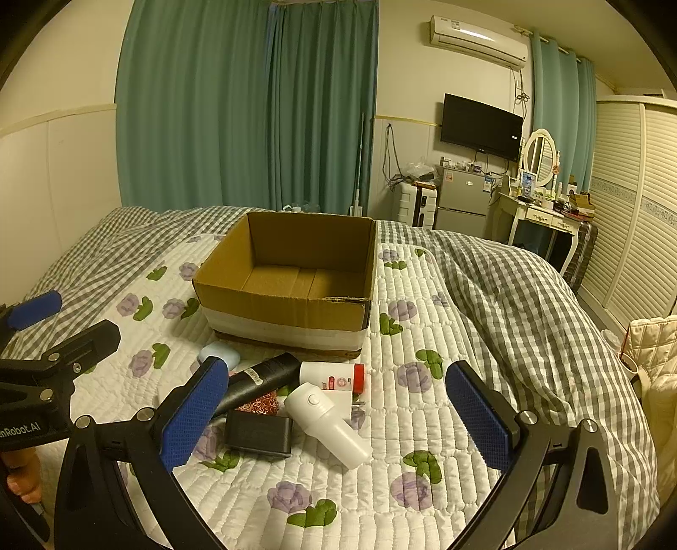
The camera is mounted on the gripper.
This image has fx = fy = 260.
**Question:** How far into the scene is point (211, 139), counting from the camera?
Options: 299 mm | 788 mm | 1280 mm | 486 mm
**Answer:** 1280 mm

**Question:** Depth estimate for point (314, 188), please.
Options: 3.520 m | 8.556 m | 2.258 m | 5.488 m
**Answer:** 2.258 m

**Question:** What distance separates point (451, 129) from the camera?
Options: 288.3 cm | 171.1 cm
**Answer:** 171.1 cm

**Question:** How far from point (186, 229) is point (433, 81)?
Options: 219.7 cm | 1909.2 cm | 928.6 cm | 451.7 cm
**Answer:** 219.7 cm

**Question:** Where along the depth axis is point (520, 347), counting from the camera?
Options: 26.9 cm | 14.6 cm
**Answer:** 26.9 cm

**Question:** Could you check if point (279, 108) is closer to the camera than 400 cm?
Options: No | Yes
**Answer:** Yes

